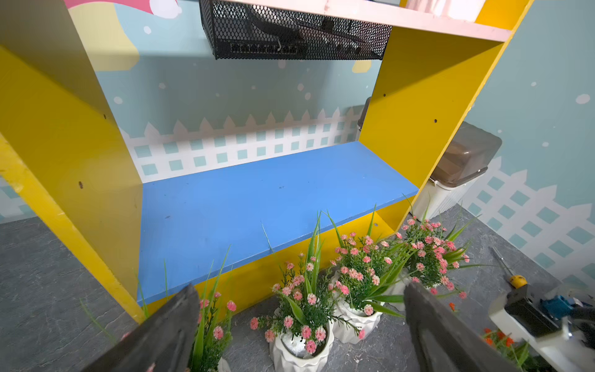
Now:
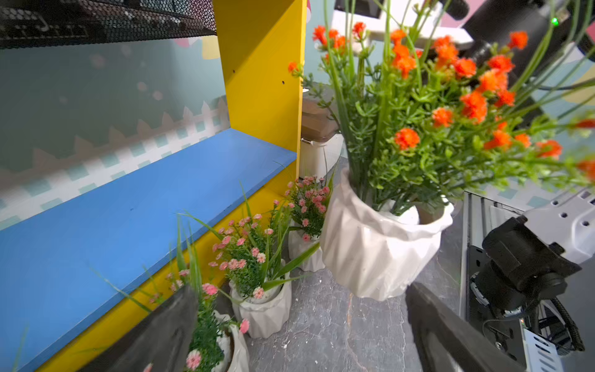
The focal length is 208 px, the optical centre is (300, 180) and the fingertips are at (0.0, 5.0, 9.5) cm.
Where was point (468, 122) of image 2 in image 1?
out of view
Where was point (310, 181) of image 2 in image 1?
[433, 227]
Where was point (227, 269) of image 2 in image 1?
[347, 275]
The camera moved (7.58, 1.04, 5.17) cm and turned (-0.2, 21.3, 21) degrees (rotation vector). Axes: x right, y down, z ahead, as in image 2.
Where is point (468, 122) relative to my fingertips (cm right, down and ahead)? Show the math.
Match in image 1: out of view, so can't triangulate
Depth: about 8.7 cm
Right of the camera: about 7.0 cm
Down from the camera: about -2.2 cm
From the fingertips = (right, down, depth) - fingertips = (7.0, -2.2, 8.7) - (0.0, 5.0, 9.5) = (7.0, -7.2, -0.8) cm
Between the fingers? no
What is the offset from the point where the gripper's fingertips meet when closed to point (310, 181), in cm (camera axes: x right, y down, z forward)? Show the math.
Match in image 1: (433, 227)
Lens distortion: small
Corrected for the turn = (433, 227) rotated by (0.2, -21.3, -21) degrees = (349, 189)
Shift in x = 349 - 310 = 39 px
Pixels from centre = 349 - 300 = 49 px
Depth = (focal length * move right - pixels from centre * move ahead) / shift = (208 * 7.58 - 49 * 5.17) / 39 = (1576.64 - 253.33) / 39 = 1323.31 / 39 = 33.9 cm
Right of the camera = (x - centre x) * depth / focal length = (310 - 300) * 33.9 / 208 = 1.6 cm
Down from the camera = (y - centre y) * depth / focal length = (181 - 180) * 33.9 / 208 = 0.2 cm
From the fingertips = (right, down, depth) - fingertips = (1.6, 0.2, 33.9) - (0.0, 5.0, 9.5) = (1.6, -4.8, 24.4) cm
Between the fingers? no
